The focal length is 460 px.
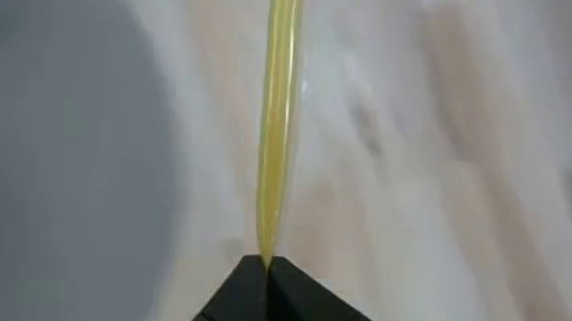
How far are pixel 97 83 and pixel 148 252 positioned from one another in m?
0.102

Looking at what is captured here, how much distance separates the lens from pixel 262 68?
10.49 inches

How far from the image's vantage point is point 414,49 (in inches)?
10.82

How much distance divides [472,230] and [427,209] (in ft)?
0.093

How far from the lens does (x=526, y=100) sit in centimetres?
27.9

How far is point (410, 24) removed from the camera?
27.5 cm

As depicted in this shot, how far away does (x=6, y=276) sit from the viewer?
0.248m

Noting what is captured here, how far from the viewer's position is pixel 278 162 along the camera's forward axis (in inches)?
10.43

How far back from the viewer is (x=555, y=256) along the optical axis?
27.9cm

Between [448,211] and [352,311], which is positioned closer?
[352,311]

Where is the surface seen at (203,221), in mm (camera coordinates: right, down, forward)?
(-48, 35, 260)

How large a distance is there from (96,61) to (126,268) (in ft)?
0.398

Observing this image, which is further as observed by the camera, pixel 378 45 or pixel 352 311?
pixel 378 45

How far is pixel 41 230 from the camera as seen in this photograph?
0.824ft

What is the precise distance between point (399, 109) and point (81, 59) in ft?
0.604

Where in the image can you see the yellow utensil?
(266, 242)

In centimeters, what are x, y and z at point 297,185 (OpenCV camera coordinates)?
(0.6, 1.4, 26.6)
